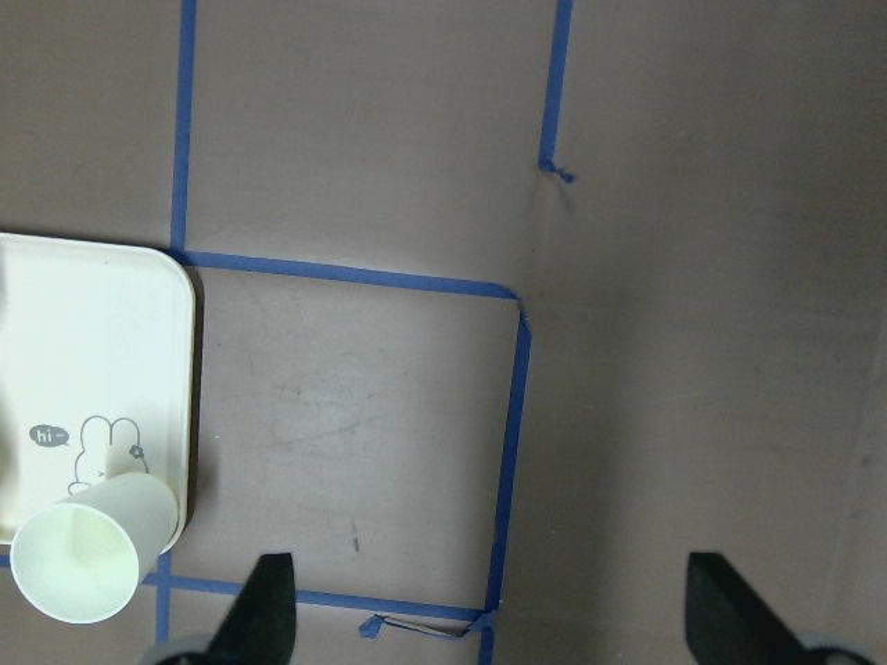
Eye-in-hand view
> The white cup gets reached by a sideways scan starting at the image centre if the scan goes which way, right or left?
Left.
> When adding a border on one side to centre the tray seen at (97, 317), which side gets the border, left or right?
Left.
